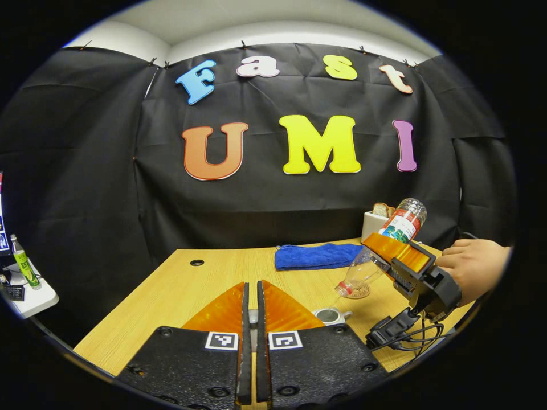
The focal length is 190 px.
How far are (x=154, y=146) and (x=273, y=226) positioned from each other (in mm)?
673

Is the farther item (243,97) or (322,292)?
(243,97)

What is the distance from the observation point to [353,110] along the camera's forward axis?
27.90 inches

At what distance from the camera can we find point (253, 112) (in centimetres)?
72.0

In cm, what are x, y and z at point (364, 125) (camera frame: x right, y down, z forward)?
(44.0, -42.2, 71.0)

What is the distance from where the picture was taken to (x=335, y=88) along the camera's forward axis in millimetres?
707

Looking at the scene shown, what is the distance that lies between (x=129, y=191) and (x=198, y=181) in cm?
32.4

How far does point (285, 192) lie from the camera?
0.71 metres

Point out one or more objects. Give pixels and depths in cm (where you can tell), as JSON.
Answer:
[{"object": "white toaster", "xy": [375, 223], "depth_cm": 63.3}, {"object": "bottle", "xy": [367, 267]}, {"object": "folded blue cloth", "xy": [315, 256], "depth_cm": 58.8}]

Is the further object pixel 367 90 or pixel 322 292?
pixel 367 90

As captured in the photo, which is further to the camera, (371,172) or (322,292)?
(371,172)

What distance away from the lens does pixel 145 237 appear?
65.9cm

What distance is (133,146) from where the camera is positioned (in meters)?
0.61

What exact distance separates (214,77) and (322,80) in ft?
1.86

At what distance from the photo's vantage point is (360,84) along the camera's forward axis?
0.71 m

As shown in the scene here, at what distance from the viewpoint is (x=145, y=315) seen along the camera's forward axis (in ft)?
0.82

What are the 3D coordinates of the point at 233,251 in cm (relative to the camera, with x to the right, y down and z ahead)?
(-15.6, 21.5, 69.6)

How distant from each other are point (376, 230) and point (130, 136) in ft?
3.81
